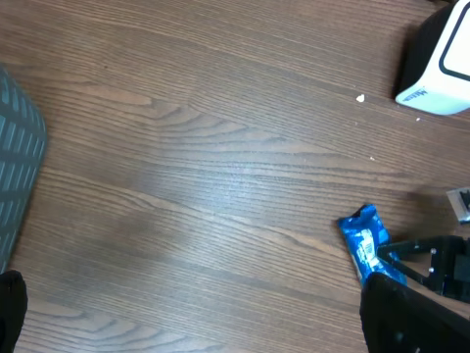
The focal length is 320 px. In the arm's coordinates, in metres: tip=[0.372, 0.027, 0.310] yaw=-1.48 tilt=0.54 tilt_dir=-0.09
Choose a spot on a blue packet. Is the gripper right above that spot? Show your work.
Blue packet: pixel (362, 229)
Spot straight below the gripper: (163, 221)
Offset right in the image: about 0.259 m
Offset up in the image: about -0.011 m
Image right, in the arm's axes = (cos(yaw), sin(yaw)) = (cos(-1.48), sin(-1.48)) = (0.091, -0.996)
Image up, in the arm's axes = (-sin(yaw), cos(yaw)) = (0.996, 0.091)
Move = offset right * image right + offset up * image up = 0.259 * (0.091, -0.996) + (-0.011) * (0.996, 0.091) = (0.013, -0.259) m
Target = tip + move = (0.372, 0.027) + (0.013, -0.259) = (0.385, -0.232) m
Distance to move = sqrt(0.013^2 + (-0.259)^2) = 0.259 m
Lined up (within 0.02 m)? 0.259 >= 0.02, so no
